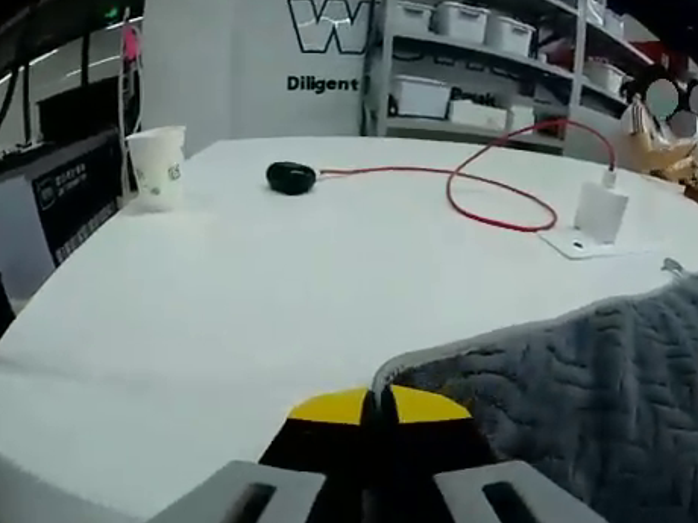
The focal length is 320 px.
nearest pick (pixel [509, 250], pixel [178, 482]): Pixel [178, 482]
depth at pixel [487, 361]: 5.0 inches
closer one (pixel [146, 78], pixel [519, 434]): Pixel [519, 434]
spatial distance pixel [509, 250] to pixel [519, 434]: 7.1 inches
pixel [232, 299] depth (from camera): 7.1 inches
